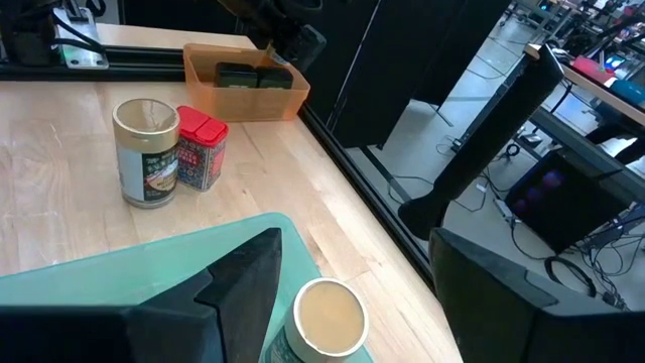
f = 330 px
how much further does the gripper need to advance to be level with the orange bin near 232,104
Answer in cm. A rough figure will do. approximately 41 centimeters
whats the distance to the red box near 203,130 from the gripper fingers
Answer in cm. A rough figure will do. approximately 31 centimeters
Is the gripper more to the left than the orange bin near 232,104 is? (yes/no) no
